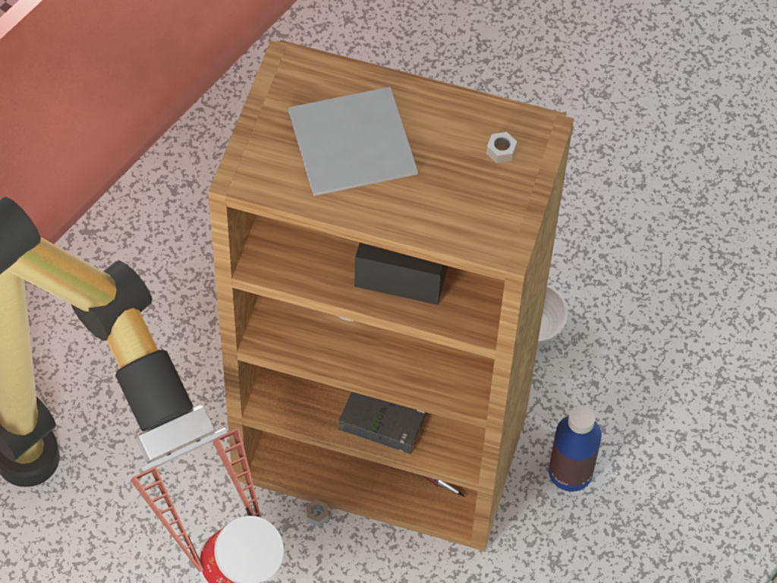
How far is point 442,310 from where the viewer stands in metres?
2.279

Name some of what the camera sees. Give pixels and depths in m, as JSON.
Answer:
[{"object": "tile", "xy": [352, 141], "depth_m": 2.191}]

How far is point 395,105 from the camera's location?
7.264ft

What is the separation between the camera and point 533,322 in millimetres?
2433

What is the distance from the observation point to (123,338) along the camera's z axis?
2.321m

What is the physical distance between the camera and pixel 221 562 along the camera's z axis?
7.279ft

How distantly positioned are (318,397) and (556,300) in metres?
0.394

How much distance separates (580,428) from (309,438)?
31.4cm

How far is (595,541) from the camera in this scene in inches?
105.22

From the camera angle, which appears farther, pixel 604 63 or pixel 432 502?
pixel 604 63

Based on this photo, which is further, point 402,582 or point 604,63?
point 604,63

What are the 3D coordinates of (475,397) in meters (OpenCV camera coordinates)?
(0.093, 0.113, 2.402)

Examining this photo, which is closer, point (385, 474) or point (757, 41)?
point (385, 474)

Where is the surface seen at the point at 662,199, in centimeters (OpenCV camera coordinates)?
(35.6, -12.0, 292.4)

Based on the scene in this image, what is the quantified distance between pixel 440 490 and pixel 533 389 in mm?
188

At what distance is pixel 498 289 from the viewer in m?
2.293

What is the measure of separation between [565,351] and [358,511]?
0.344m

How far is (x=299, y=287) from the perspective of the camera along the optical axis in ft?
7.509
